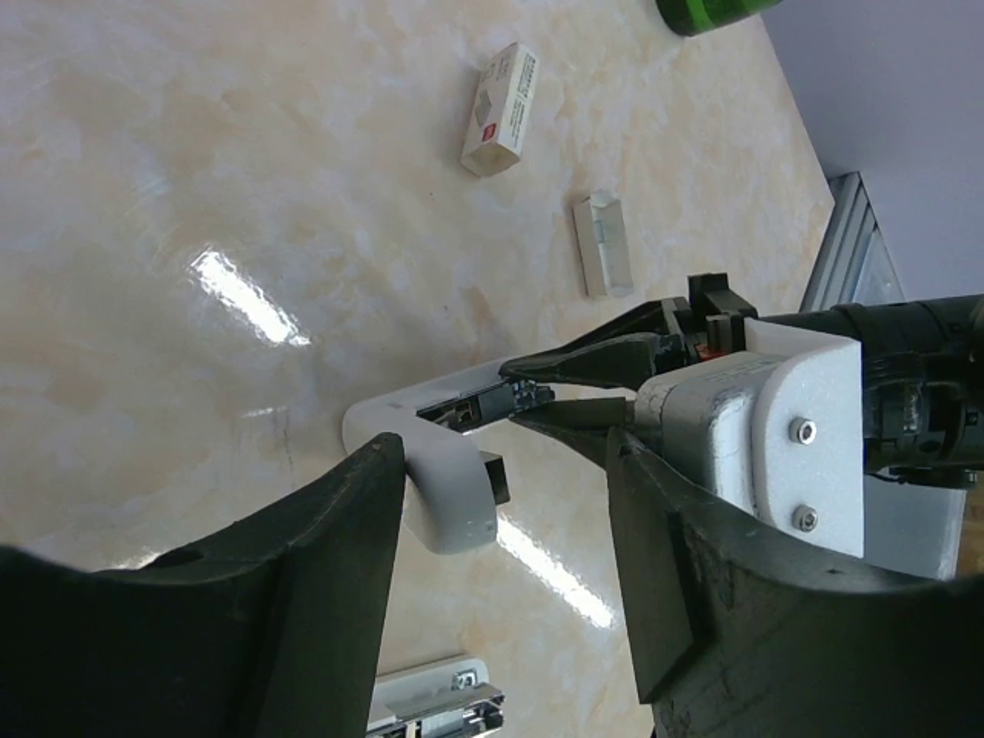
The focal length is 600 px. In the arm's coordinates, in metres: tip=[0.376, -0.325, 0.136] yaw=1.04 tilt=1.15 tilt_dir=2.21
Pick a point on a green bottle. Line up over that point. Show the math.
Green bottle: pixel (692, 23)
Where the gripper would land: (482, 447)
Gap right in the image ≈ 0.253 m
Gap up in the image ≈ 0.294 m
Image right, in the arm's axes = (cos(yaw), sin(yaw)) = (cos(1.04), sin(1.04)) = (0.506, 0.862)
Image up, in the arm's axes = (-sin(yaw), cos(yaw)) = (-0.862, 0.506)
Move = gap right × image right + gap up × image up = 0.253 × (0.506, 0.862) + 0.294 × (-0.862, 0.506) = (-0.125, 0.367) m
New position = tip + move = (0.376, -0.325) + (-0.125, 0.367) = (0.251, 0.042) m
Length of the move = √((-0.125)² + 0.367²) = 0.388 m
Already lined up (within 0.02 m)? 0.388 ≥ 0.02, so no
